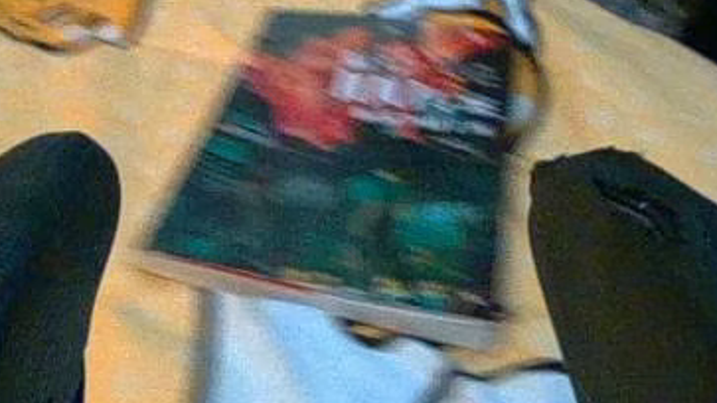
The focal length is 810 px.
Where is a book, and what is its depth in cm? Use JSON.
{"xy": [342, 184], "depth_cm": 33.4}
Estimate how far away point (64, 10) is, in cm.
46.6
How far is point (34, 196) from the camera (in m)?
0.083
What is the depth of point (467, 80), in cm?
39.1
